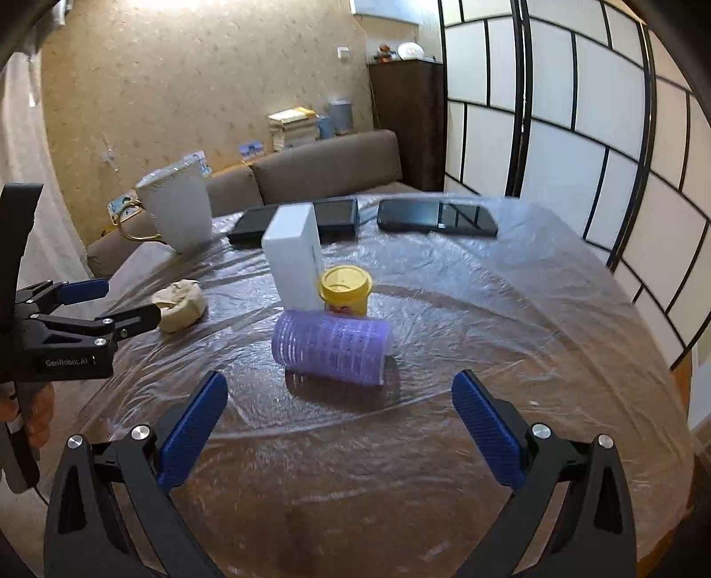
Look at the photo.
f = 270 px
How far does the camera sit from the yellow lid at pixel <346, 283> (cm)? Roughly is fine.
17cm.

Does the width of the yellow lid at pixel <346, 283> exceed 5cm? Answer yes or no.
No.

